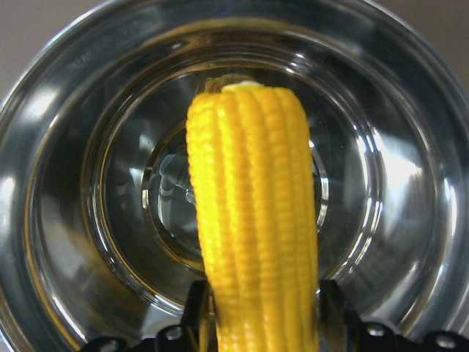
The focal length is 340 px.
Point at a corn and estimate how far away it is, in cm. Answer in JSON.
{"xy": [248, 131], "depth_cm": 13.5}
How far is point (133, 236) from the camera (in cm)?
24.3
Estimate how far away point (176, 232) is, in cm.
25.8
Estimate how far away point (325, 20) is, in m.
0.140
